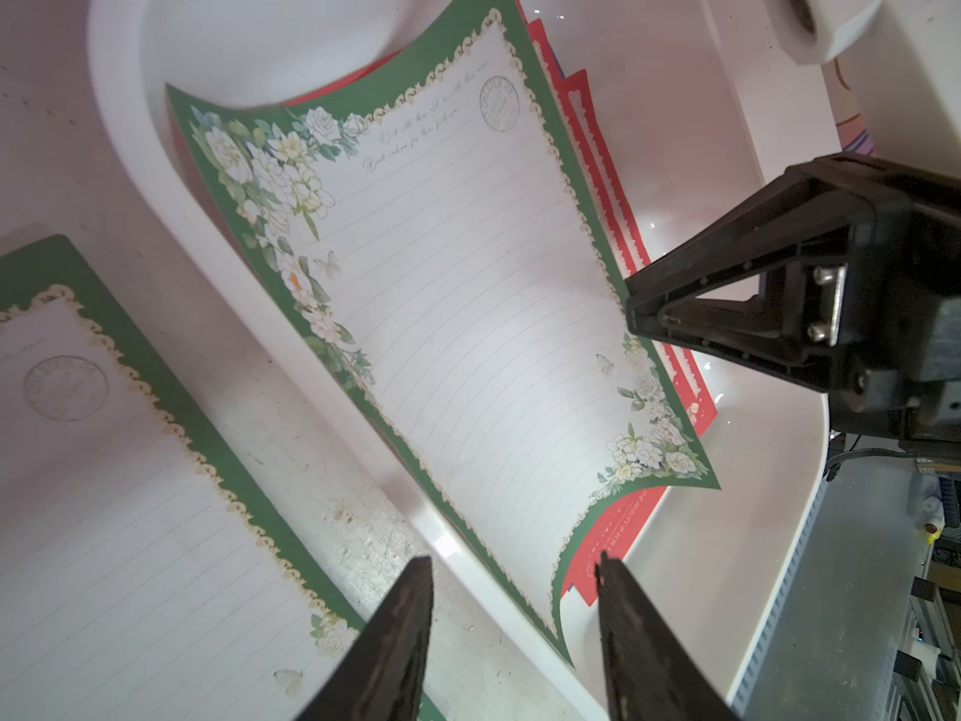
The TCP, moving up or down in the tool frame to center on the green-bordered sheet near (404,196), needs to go 65 millimetres up.
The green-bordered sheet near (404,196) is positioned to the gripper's left.
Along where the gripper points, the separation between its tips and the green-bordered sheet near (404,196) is 134 millimetres.
